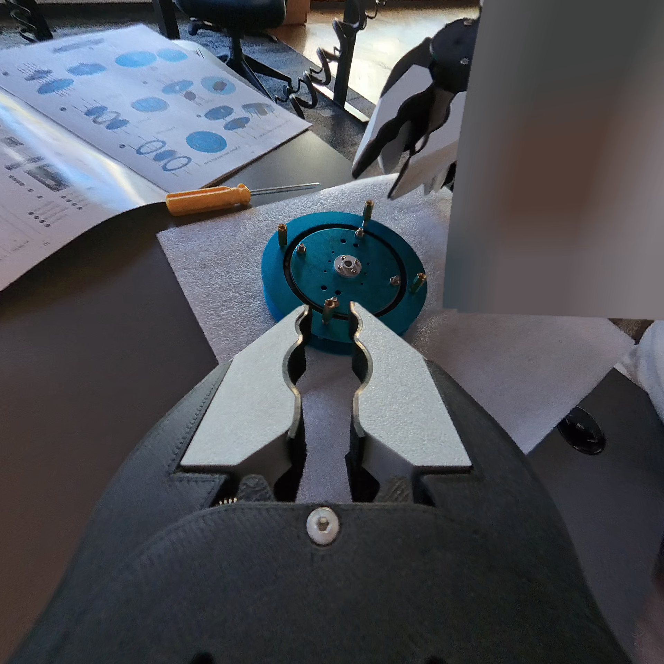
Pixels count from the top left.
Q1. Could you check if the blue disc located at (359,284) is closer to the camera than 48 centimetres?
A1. yes

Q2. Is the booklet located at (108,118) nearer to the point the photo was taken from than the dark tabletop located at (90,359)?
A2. no

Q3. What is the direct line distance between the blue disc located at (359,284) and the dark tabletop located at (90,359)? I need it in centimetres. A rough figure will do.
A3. 18 centimetres

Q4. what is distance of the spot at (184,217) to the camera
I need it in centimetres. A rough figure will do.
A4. 24 centimetres

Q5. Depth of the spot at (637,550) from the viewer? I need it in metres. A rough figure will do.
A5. 0.16 metres

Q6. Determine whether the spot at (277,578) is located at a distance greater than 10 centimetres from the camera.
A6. no

